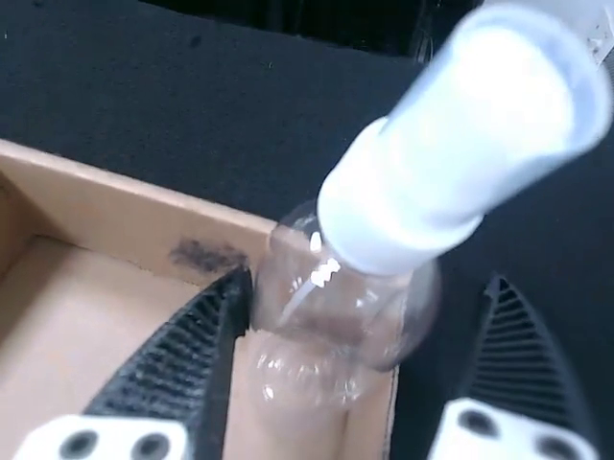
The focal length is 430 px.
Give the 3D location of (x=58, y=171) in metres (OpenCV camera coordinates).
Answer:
(-0.087, -0.019, 0.157)

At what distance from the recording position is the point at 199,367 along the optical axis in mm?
90

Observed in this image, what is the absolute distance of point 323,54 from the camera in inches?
11.21

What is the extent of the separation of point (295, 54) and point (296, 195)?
0.114 metres

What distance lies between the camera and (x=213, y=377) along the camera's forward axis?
9.0 centimetres

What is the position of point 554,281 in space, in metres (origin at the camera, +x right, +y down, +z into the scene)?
(0.115, 0.026, 0.200)

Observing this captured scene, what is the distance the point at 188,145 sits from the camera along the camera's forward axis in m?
0.234

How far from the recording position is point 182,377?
0.087m

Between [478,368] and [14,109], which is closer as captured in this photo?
[478,368]

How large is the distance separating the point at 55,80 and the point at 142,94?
4.9 centimetres

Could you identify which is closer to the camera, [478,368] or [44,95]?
[478,368]

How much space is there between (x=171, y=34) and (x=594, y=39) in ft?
3.941

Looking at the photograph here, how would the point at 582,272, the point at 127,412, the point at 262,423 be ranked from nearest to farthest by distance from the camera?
1. the point at 127,412
2. the point at 262,423
3. the point at 582,272

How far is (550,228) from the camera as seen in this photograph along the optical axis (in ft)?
0.714

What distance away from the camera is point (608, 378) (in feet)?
0.573

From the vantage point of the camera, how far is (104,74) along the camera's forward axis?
0.835 feet

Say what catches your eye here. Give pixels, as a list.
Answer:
- clear bottle [336, 316]

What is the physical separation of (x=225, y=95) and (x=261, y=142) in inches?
1.68
